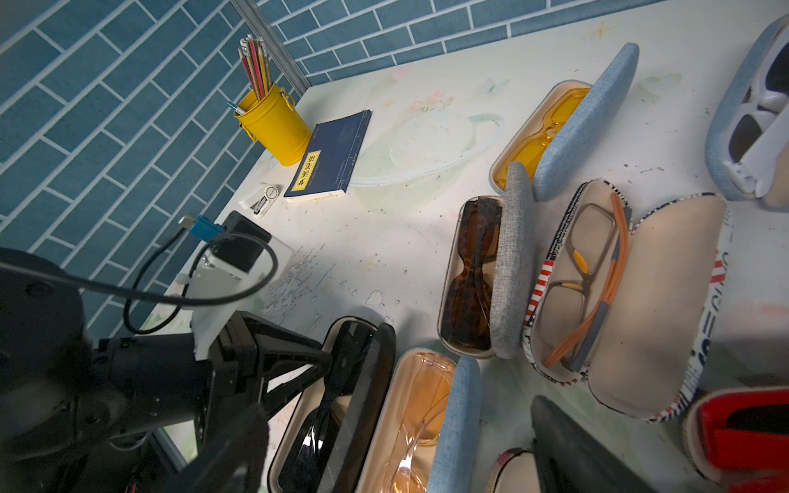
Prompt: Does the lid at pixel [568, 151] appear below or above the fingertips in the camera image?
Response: above

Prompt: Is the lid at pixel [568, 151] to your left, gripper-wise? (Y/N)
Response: N

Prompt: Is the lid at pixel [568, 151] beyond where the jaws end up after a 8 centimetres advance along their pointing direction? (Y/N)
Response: Y

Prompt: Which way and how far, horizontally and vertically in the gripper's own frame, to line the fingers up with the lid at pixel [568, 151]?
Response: right 14.4 centimetres, up 5.6 centimetres

